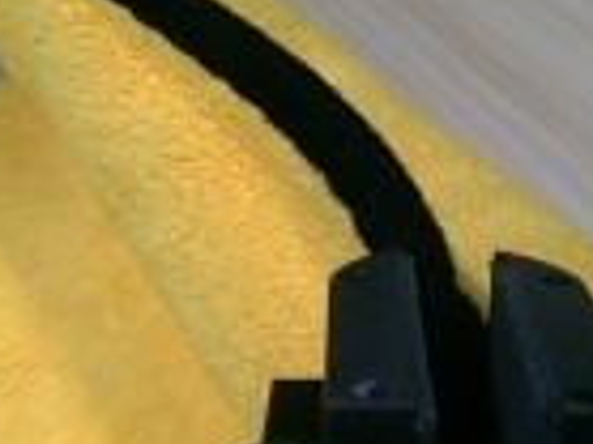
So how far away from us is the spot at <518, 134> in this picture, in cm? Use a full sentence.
The spot at <518, 134> lies at roughly 22 cm from the camera.
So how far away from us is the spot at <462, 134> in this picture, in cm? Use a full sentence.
The spot at <462, 134> lies at roughly 22 cm from the camera.
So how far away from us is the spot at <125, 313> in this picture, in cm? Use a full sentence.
The spot at <125, 313> lies at roughly 19 cm from the camera.
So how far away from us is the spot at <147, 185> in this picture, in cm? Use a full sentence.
The spot at <147, 185> lies at roughly 17 cm from the camera.
